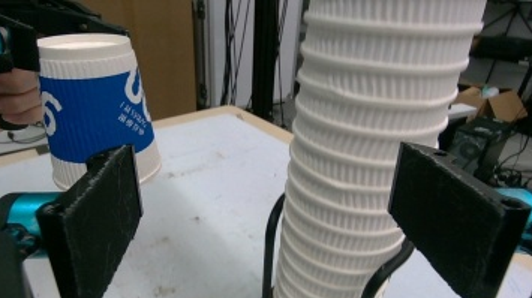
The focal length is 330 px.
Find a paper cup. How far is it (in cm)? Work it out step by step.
Position in the image: (93, 93)
Edges: (46, 116), (143, 102)
Apparent size = √((143 - 46)² + (116 - 102)²) = 98 px
Actual size ≈ 5.8 cm
Distance from the camera = focal length × actual size / apparent size = 330 × 5.8 / 98 = 19.5 cm
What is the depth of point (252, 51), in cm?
154.6
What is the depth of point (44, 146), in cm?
61.8
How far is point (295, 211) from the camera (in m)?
0.196
